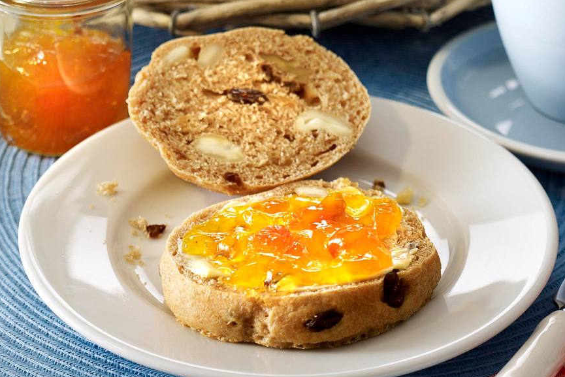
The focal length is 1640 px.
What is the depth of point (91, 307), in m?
0.613
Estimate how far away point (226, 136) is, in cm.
70.0
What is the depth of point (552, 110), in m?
0.749
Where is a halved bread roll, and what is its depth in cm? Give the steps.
Pixel: (301, 302)
Edge pixels: (165, 296), (438, 280)
Apparent span = √((438 - 165)² + (296 - 280)²) = 273 px
Real span ≈ 10.1 cm
Depth = focal length · real span / apparent span = 1640 · 10.1 / 273 = 60.7 cm
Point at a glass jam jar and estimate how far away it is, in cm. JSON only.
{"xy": [60, 40], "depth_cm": 73.5}
